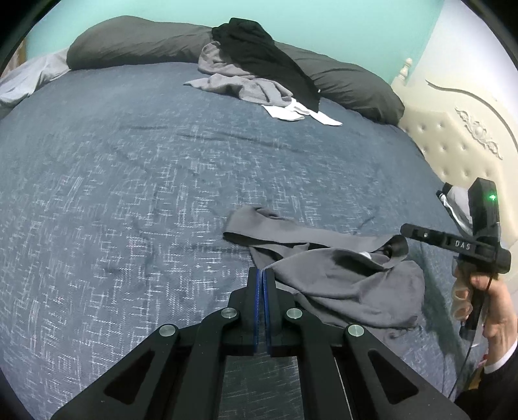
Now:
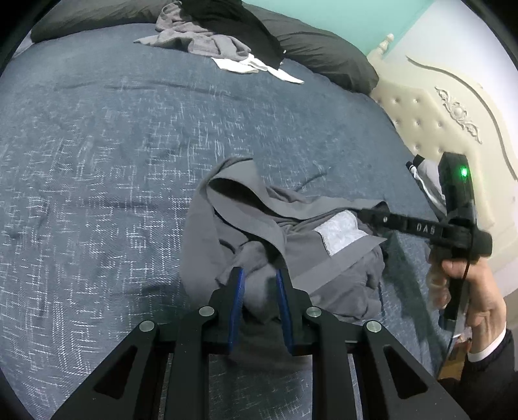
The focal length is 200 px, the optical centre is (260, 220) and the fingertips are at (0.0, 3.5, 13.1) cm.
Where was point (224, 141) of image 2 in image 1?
[298, 195]
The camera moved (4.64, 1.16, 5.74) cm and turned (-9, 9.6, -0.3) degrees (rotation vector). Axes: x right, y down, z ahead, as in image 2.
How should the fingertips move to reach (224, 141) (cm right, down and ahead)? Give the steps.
Same point in image 1: (298, 195)
Lens distortion: too large to triangulate
Estimated depth: about 20.7 cm
Right of the camera: about -4.0 cm
Down from the camera: about -8.7 cm
Offset = (right, down, depth) - fingertips = (-4.0, -8.7, 20.7) - (0.0, 3.5, 13.1) = (-4.0, -12.2, 7.6) cm
If I closed now, would that point be between the fingertips? no
